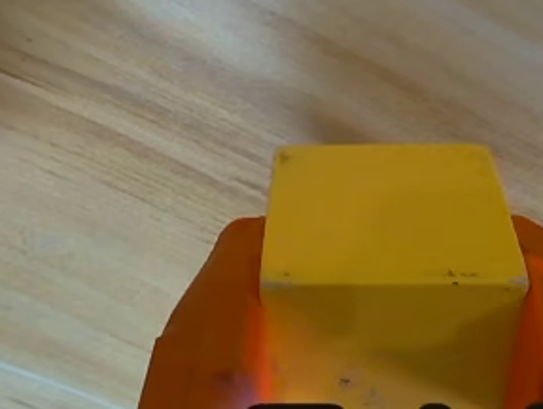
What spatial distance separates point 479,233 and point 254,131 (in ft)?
0.24

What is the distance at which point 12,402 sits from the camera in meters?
0.24

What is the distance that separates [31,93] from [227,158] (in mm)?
49

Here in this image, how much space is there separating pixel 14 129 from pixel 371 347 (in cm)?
11.0

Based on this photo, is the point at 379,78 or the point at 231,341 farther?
the point at 379,78

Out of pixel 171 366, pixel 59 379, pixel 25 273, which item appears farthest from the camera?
pixel 59 379

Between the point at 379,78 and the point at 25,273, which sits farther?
the point at 25,273

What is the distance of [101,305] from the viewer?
0.22 meters

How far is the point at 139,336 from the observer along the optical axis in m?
0.22

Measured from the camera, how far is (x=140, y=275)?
0.21 m

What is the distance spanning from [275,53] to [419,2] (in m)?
0.03

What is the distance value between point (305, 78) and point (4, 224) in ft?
0.30

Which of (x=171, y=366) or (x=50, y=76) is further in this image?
(x=50, y=76)

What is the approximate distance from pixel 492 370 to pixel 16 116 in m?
0.13

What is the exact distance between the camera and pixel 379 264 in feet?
0.39

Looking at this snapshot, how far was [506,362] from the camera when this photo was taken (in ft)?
0.41

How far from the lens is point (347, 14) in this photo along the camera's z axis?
0.529 ft

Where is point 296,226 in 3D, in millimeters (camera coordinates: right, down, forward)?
(4, 4, 128)

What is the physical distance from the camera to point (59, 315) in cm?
22.2

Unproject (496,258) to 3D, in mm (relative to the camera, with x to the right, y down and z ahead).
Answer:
(37, 9, 118)

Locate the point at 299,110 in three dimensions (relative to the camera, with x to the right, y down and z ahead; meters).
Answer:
(0.007, -0.022, 0.176)

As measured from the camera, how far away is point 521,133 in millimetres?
171

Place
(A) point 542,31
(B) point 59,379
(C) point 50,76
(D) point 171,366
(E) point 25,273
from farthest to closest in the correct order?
(B) point 59,379 > (E) point 25,273 > (C) point 50,76 > (A) point 542,31 > (D) point 171,366
